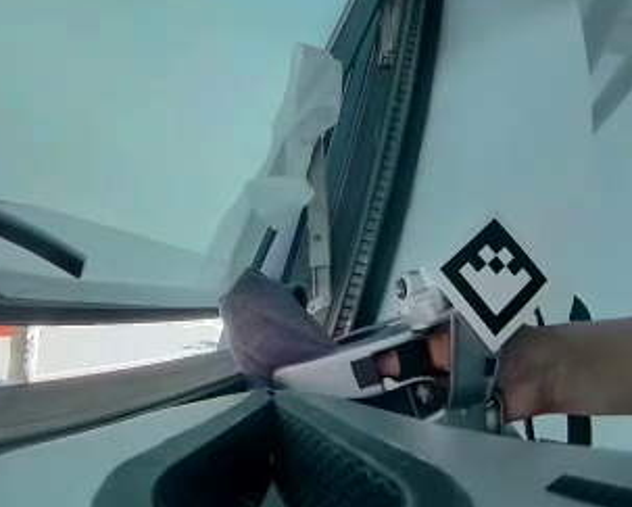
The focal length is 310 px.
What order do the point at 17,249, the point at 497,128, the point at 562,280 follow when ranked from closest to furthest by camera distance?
the point at 17,249
the point at 562,280
the point at 497,128

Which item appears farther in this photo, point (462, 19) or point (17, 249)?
point (462, 19)

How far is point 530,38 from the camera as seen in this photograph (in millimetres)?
430

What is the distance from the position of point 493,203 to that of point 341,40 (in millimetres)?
346

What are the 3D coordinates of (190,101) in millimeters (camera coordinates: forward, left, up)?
(287, 126, 158)

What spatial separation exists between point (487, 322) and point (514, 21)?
57.8 centimetres

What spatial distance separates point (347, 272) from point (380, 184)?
0.129 metres

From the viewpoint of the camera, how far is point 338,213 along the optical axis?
45.4 centimetres

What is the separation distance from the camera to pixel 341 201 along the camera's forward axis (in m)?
0.454

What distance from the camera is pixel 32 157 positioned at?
17.3 centimetres

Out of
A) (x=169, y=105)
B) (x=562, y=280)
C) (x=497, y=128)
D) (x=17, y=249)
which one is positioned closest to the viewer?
(x=17, y=249)

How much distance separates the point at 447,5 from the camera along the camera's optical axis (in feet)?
1.590

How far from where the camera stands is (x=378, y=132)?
43.8cm

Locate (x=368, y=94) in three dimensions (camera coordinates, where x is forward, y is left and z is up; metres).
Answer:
(0.466, -0.087, 0.249)

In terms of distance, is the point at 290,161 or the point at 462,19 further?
the point at 462,19

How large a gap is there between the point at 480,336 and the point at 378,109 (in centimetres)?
38.5

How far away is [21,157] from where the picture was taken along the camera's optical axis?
166 mm

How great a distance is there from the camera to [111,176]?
24.3 centimetres

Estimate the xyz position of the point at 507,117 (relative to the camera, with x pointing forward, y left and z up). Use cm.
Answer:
(43.4, -30.0, 20.3)

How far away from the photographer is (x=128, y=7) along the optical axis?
0.611ft

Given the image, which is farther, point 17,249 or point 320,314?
point 320,314

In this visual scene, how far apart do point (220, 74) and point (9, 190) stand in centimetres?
24.1

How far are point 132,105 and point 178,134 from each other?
6.2 centimetres
